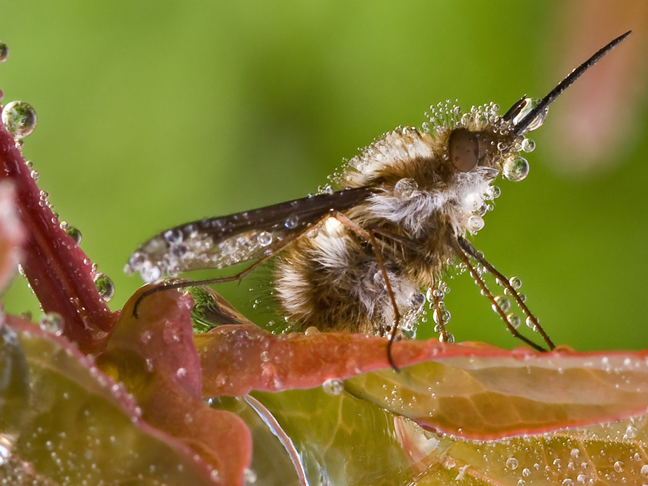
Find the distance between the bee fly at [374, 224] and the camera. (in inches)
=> It's roughly 1.7 inches from the lens.
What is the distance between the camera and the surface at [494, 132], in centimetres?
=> That's 4.5 centimetres.
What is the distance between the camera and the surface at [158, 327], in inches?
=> I'd say 1.3 inches.
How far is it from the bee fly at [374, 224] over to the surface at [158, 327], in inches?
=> 0.5 inches
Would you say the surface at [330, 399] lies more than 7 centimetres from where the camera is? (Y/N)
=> N
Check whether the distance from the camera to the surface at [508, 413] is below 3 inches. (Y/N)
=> Y
